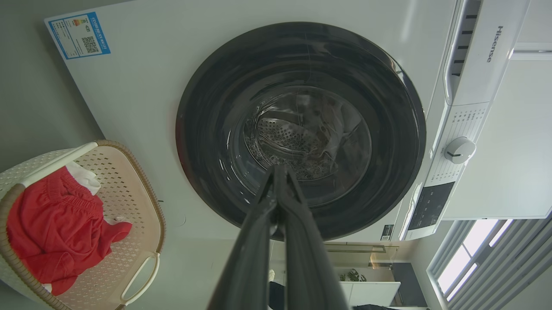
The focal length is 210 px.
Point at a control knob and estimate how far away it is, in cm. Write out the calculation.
Position in the image: (459, 149)
Opposite edges: (449, 143), (469, 157)
Size in the image = √((469 - 449)² + (157 - 143)²) = 24 px
Physical size ≈ 5.2 cm
Distance from the camera = focal length · physical size / size in the image = 210 · 5.2 / 24 = 45.5 cm
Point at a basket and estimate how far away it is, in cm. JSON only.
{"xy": [124, 180], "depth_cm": 43.9}
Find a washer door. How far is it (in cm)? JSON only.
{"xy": [302, 129], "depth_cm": 46.6}
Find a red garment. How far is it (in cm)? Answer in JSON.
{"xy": [56, 228], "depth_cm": 34.2}
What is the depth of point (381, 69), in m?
0.323
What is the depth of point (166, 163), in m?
0.491
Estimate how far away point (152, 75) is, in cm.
38.3
